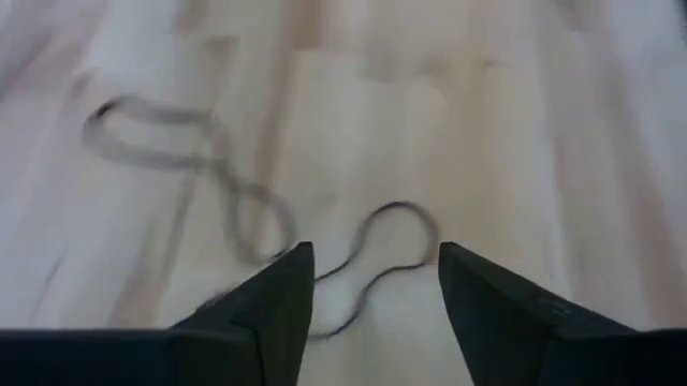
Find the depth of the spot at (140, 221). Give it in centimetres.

18.6

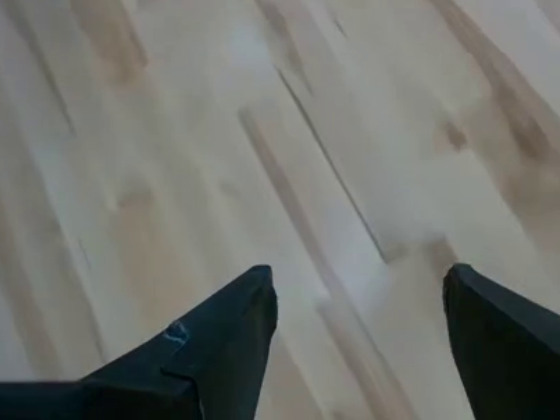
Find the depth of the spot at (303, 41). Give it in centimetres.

34.1

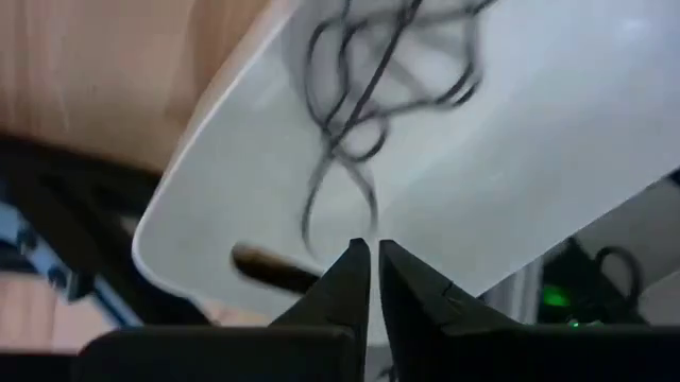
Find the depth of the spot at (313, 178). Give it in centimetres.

19.0

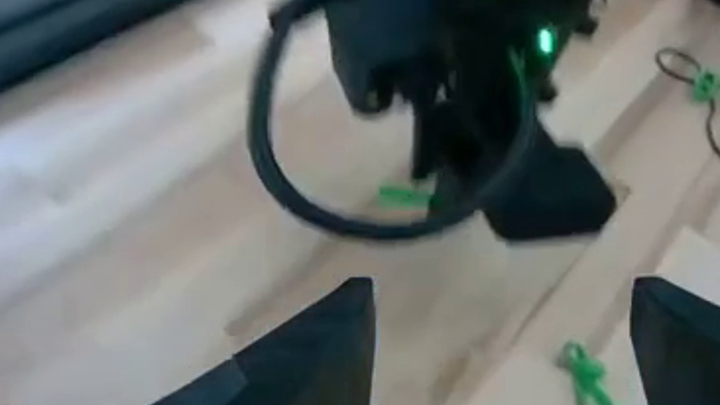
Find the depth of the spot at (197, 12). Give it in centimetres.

52.0

